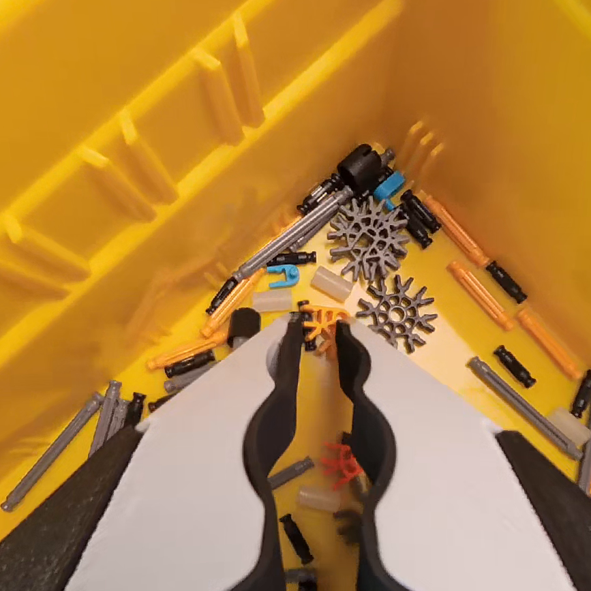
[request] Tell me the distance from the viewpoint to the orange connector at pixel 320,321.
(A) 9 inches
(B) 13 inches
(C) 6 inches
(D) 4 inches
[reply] C
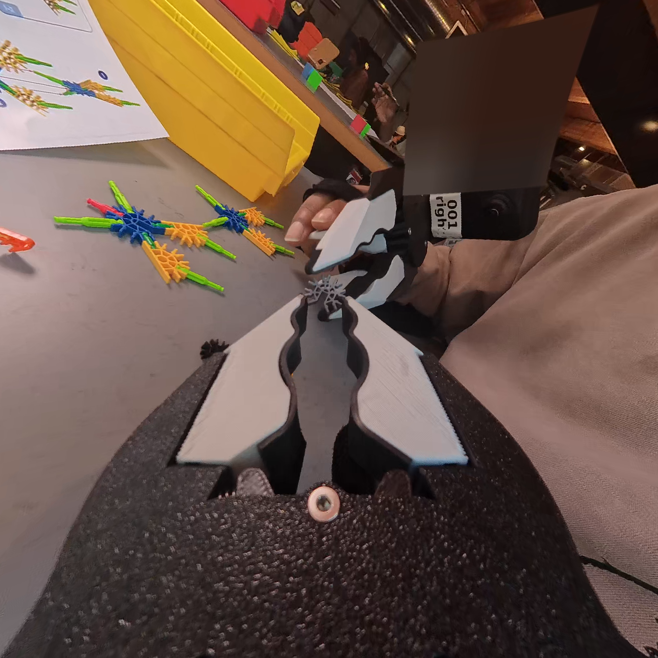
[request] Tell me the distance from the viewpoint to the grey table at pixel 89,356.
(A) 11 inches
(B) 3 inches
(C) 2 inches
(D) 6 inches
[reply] D
